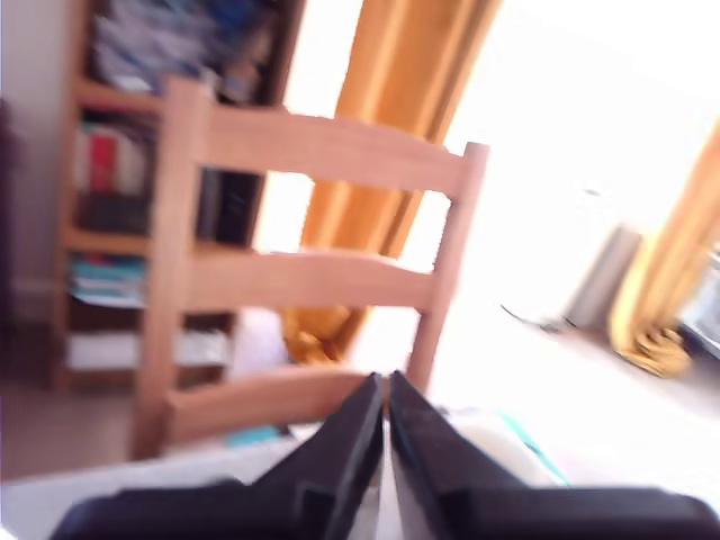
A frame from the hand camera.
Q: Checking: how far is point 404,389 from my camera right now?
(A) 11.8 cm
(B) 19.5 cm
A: (A)
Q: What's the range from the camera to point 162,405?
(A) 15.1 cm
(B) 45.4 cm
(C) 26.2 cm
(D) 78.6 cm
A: (B)
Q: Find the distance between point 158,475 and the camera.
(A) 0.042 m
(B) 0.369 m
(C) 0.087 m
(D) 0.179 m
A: (B)
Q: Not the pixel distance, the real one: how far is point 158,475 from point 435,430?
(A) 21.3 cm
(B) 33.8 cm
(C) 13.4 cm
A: (B)
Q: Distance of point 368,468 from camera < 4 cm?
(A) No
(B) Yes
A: (A)
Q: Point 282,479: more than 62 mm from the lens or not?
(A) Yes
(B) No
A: (A)
